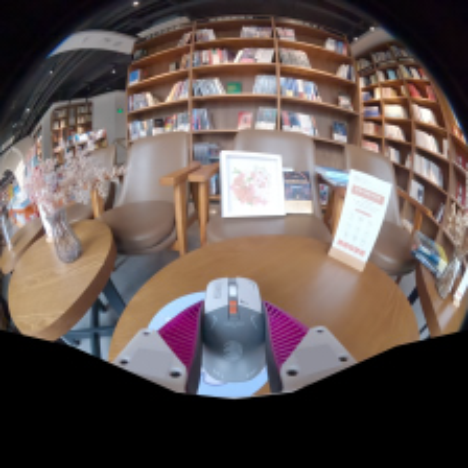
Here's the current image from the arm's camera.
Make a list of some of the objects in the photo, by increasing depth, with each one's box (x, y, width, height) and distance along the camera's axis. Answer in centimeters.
- light blue mouse pad: [148, 292, 119, 105], 17.0 cm
- round wooden side table: [109, 236, 311, 125], 25.5 cm
- white sign board: [328, 169, 63, 103], 30.8 cm
- white framed floral picture: [219, 150, 67, 67], 78.3 cm
- book: [284, 171, 29, 42], 83.0 cm
- brown leather chair: [94, 132, 107, 123], 83.3 cm
- brown leather chair: [207, 130, 125, 112], 85.2 cm
- brown leather chair: [67, 144, 50, 80], 100.0 cm
- book: [332, 121, 15, 21], 143.8 cm
- book: [226, 81, 16, 13], 145.5 cm
- book: [238, 111, 15, 19], 167.9 cm

